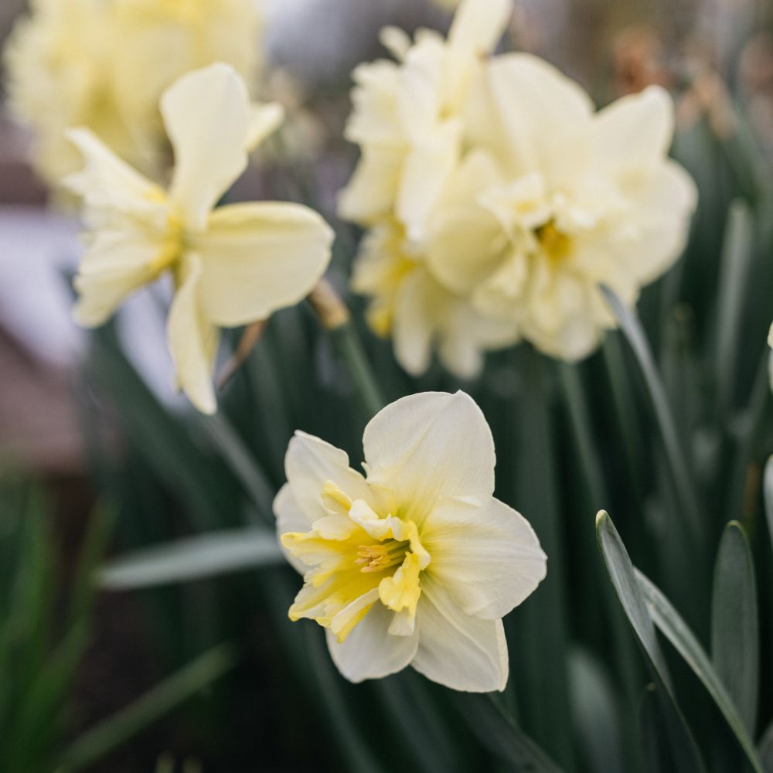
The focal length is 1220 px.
depth check: the white petal located at (206, 137) beyond the spot at (486, 652)?
yes
How far from the narrow green leaf located at (661, 410) is the dark green leaf blade located at (736, 623)? Spell it out.
seventy-three millimetres
Please report the distance between the lens and the narrow green leaf located at (661, 410). Spell it out.
three hundred sixty-eight millimetres
depth check: the spot at (530, 222) beyond the dark green leaf blade located at (736, 623)?
yes
Depth estimate for the spot at (113, 287), please. Spell it out.
three hundred fifty-nine millimetres
